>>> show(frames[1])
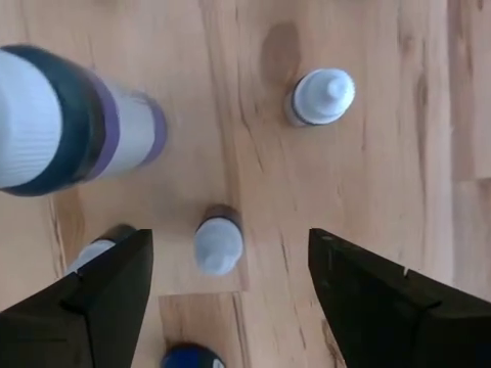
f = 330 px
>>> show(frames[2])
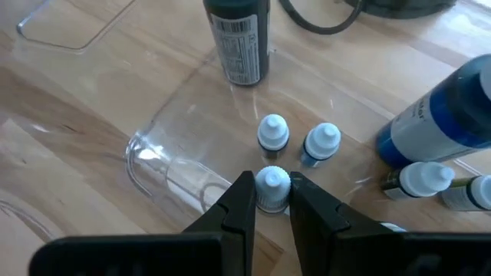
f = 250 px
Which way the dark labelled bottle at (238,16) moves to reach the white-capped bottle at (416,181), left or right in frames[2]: right.
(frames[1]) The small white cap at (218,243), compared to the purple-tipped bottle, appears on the right side in the image.
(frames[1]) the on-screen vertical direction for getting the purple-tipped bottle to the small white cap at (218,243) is down
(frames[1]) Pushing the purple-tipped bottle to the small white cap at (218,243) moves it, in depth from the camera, farther
